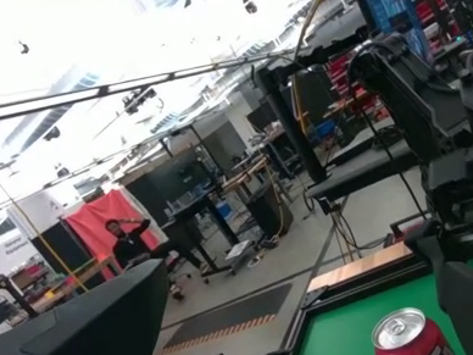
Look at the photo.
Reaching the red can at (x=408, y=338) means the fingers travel 11.1 cm to the right, 17.0 cm down and 19.0 cm forward.
